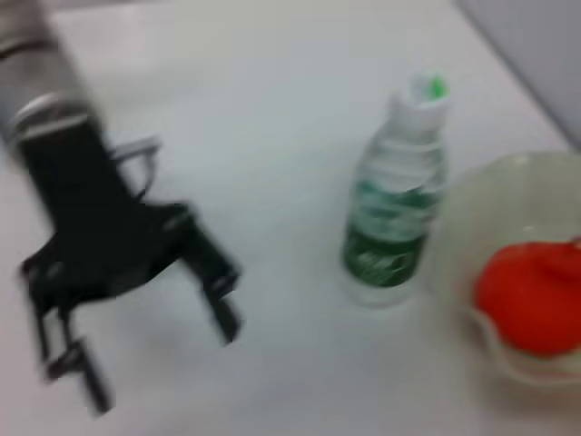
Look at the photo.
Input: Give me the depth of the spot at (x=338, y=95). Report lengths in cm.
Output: About 59.1 cm.
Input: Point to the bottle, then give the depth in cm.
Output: (x=394, y=228), 35.3 cm
